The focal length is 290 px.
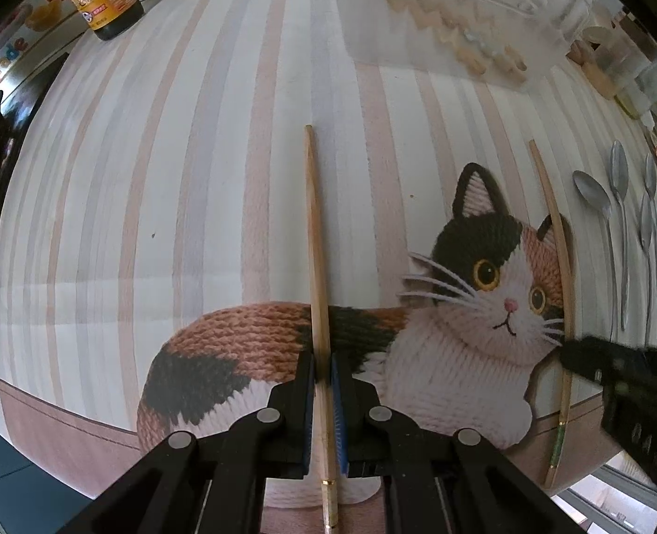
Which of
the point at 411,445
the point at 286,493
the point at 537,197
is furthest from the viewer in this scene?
the point at 537,197

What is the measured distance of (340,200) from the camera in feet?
0.442

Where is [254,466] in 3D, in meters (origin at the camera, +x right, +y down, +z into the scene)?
(-0.017, 0.045, 0.052)

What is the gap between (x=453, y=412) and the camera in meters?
0.118

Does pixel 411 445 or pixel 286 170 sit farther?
pixel 286 170

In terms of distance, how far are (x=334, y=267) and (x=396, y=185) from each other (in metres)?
0.052

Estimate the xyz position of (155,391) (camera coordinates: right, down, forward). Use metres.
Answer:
(-0.090, 0.064, 0.119)

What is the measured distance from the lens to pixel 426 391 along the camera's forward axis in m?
0.120

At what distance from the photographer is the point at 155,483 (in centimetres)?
4.3

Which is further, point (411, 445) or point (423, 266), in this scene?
point (423, 266)

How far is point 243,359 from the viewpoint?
0.401 feet

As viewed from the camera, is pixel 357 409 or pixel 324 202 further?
pixel 324 202

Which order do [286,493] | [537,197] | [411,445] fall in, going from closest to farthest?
1. [411,445]
2. [286,493]
3. [537,197]

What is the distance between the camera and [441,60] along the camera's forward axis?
15.3 cm

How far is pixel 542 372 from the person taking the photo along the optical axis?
0.121 metres

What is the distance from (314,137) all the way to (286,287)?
0.262 feet

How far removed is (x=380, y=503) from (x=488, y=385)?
0.084 meters

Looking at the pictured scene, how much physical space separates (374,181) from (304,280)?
2.34 inches

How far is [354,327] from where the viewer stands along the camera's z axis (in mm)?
125

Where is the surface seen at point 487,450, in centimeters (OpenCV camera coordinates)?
(4.2, 4.6, 5.4)

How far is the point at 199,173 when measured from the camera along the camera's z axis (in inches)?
5.39

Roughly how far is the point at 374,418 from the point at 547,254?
5.56 inches

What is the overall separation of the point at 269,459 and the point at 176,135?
17.0 cm
